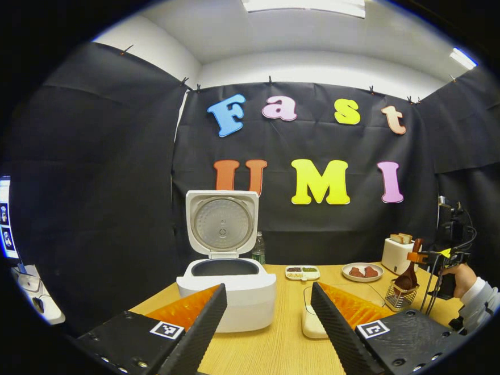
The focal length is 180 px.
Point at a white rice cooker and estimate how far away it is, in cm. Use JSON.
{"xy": [231, 290], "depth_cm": 32.4}
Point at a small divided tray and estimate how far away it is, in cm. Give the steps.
Pixel: (302, 273)
Endpoints: (284, 273), (320, 273)
Apparent size = 320 - 284 = 36 px
Actual size ~ 16.3 cm
Distance from the camera = focal length * actual size / apparent size = 180 * 16.3 / 36 = 81.5 cm
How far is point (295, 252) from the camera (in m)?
1.009
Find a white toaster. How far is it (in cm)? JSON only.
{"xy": [396, 254], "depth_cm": 68.1}
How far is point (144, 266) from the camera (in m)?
0.751
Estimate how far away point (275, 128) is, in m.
1.036
